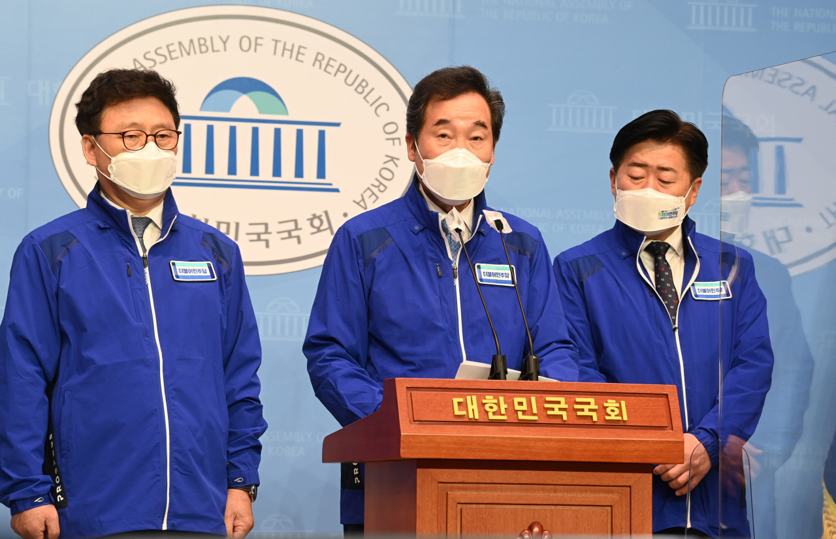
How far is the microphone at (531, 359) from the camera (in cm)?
373.1
